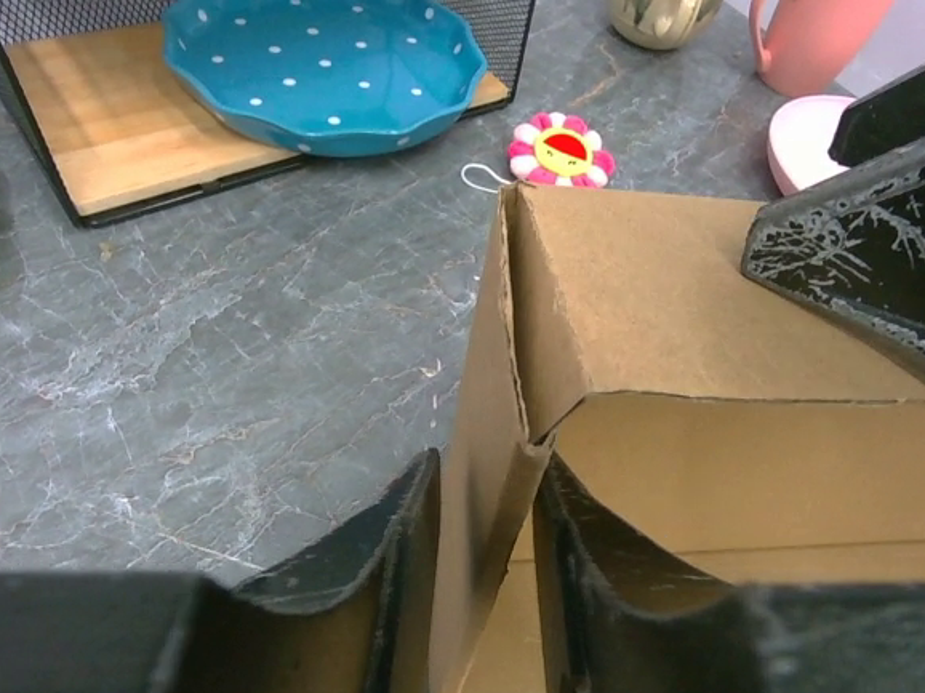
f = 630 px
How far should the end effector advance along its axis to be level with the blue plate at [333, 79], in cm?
32.0 cm
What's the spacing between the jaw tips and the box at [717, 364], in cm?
6.9 cm
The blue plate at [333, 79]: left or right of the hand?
left
